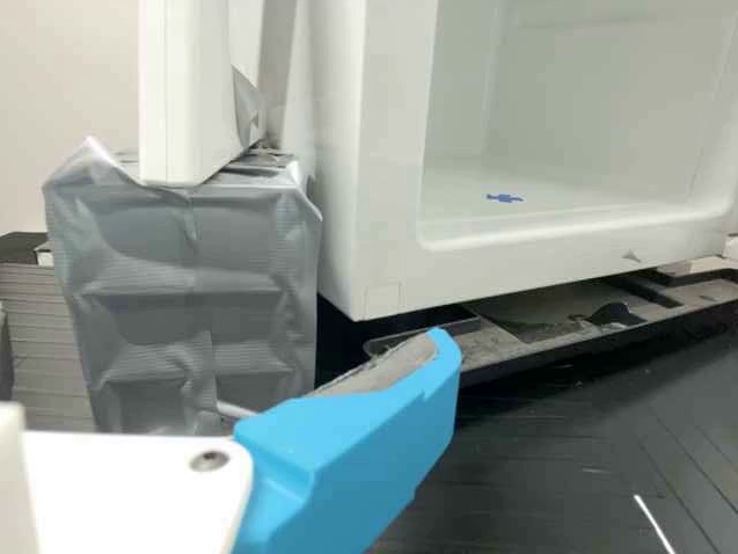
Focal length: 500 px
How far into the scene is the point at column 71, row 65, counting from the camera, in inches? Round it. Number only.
22
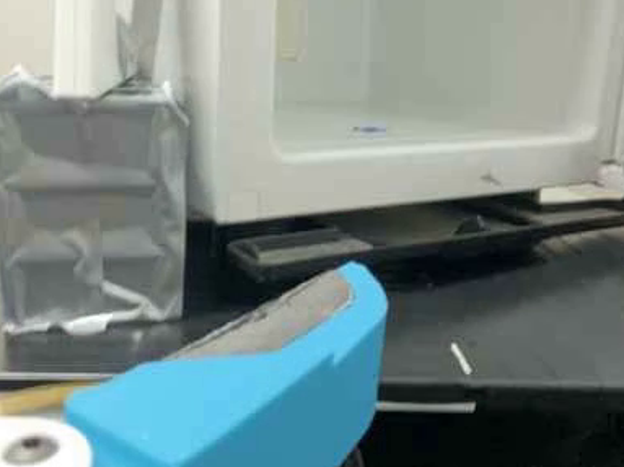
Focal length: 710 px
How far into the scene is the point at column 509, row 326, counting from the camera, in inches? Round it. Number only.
14
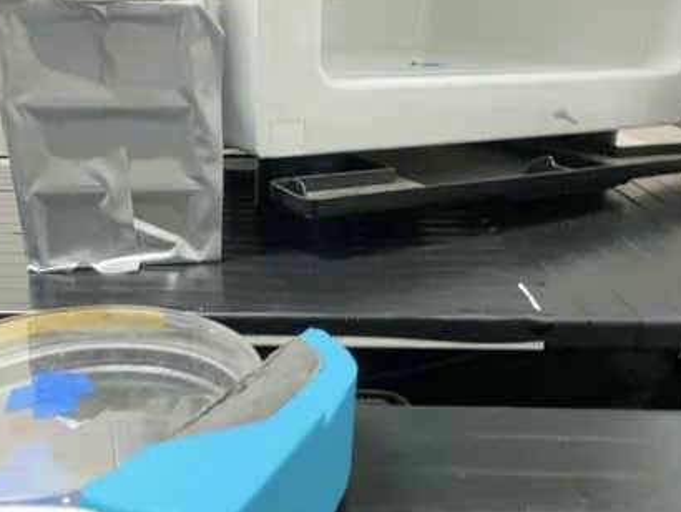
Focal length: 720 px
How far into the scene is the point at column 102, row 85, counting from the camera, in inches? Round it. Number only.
12
